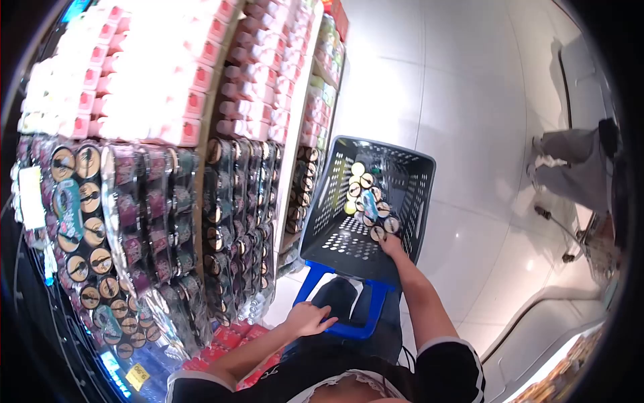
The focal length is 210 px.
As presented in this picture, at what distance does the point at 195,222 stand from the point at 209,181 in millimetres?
117

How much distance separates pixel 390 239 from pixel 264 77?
64.7 cm

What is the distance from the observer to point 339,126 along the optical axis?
1.177 m

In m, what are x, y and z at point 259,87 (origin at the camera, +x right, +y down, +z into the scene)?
(-0.161, -0.338, 0.545)

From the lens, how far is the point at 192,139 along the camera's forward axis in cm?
36.0

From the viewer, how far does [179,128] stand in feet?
1.046

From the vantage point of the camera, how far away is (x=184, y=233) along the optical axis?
0.382 meters

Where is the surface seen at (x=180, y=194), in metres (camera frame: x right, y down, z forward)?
(-0.272, -0.011, 0.362)

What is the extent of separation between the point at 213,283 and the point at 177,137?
0.435m

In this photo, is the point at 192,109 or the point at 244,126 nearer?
the point at 192,109

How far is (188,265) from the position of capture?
1.333 feet

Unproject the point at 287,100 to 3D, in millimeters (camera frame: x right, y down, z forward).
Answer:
(-90, -356, 679)

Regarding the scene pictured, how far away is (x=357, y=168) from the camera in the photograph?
3.226ft

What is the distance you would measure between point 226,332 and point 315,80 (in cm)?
194.8

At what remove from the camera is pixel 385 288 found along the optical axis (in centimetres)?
56.4

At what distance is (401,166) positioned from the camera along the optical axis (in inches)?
39.74

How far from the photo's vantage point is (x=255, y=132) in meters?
0.568

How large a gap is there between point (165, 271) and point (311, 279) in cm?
40.4

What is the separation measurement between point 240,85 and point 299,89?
0.915 ft

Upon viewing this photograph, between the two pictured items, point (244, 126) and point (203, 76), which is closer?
point (203, 76)
